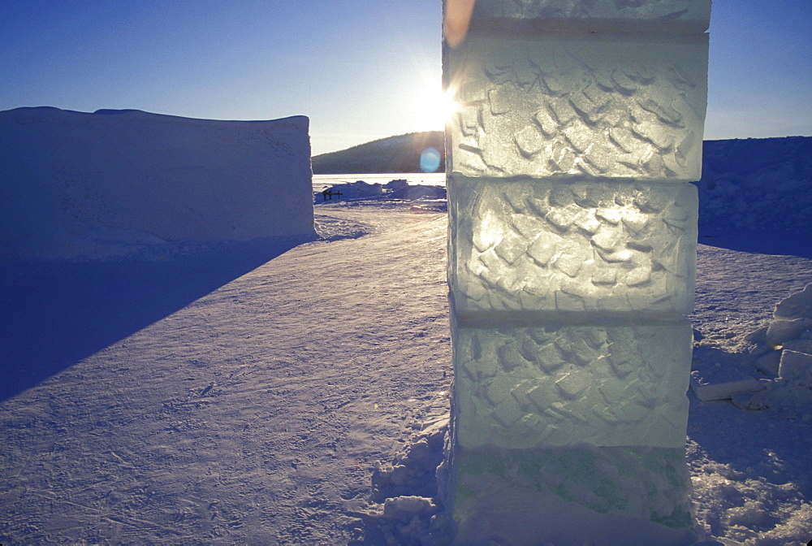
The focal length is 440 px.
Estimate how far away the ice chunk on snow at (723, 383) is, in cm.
235.5
